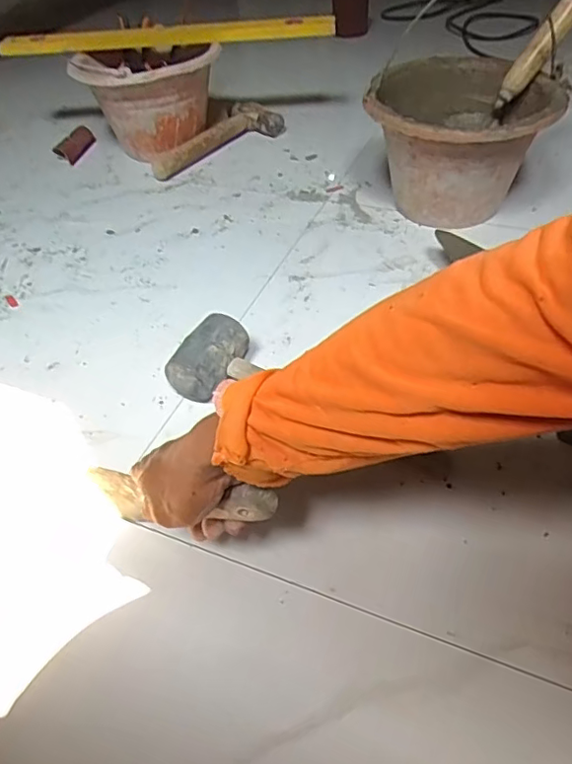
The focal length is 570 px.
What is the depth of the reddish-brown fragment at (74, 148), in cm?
110.0
